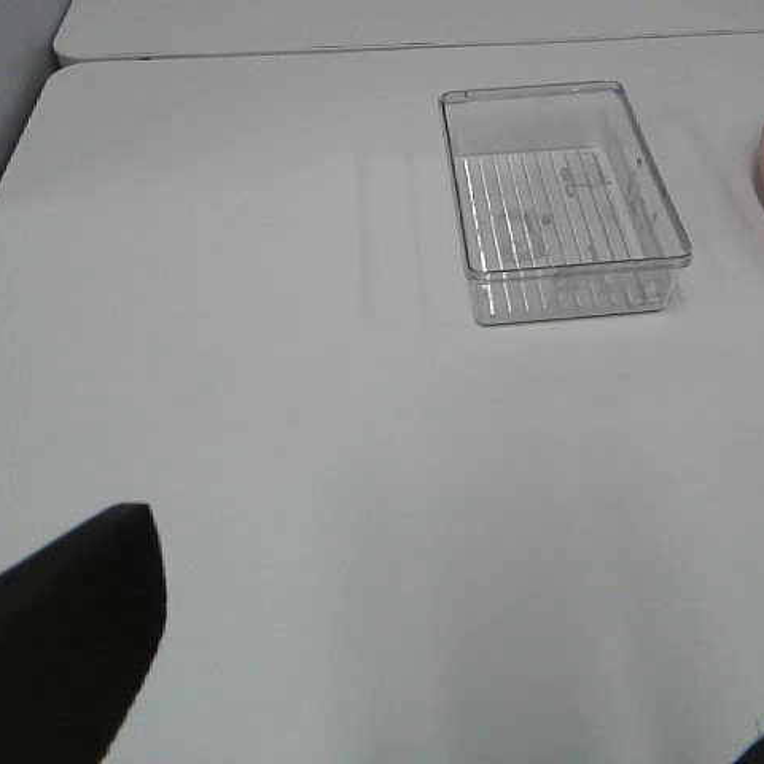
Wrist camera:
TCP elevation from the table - 24.6 cm
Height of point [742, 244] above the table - 0.0 cm
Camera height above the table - 35.8 cm
